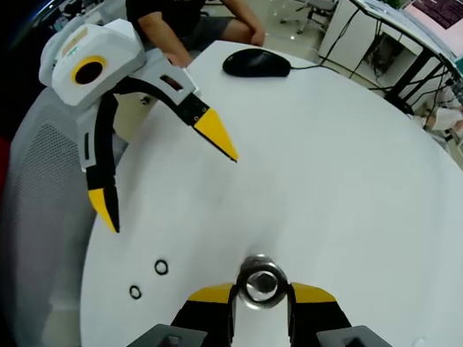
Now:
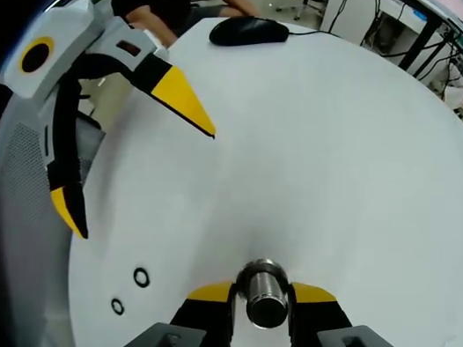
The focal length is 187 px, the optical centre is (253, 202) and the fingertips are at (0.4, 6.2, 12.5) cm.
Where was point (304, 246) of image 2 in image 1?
[295, 249]
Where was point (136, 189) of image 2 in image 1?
[161, 195]
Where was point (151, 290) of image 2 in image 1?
[168, 278]
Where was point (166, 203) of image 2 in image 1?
[186, 208]
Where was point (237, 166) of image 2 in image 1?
[245, 180]
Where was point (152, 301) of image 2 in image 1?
[169, 287]
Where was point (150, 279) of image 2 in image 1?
[168, 269]
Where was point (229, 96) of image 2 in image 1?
[239, 125]
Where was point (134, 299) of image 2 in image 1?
[152, 286]
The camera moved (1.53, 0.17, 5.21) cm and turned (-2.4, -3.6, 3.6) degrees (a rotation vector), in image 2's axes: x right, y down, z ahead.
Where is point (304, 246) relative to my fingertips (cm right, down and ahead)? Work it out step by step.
Match in image 1: (295, 249)
Lens distortion: small
With the camera's turn undone = (295, 249) rotated by (2.4, 3.6, -3.6) degrees = (310, 238)
Parallax in y = 238 - 246 = -8 px, too small to triangulate
Estimated depth ≈ 14.2 cm
Right of the camera ≈ 4.0 cm
Down from the camera ≈ 3.5 cm
Offset = (right, down, depth) - fingertips = (4.0, 3.5, 14.2) - (0.4, 6.2, 12.5) = (3.6, -2.7, 1.7) cm
If I closed now, would that point be between the fingertips? no
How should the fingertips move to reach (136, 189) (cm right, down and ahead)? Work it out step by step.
Match in image 1: (161, 195)
Lens distortion: too large to triangulate
Estimated depth ≈ 15.1 cm
Right of the camera ≈ -11.0 cm
Down from the camera ≈ -1.2 cm
Offset = (right, down, depth) - fingertips = (-11.0, -1.2, 15.1) - (0.4, 6.2, 12.5) = (-11.4, -7.4, 2.6) cm
If I closed now, would that point be between the fingertips? no
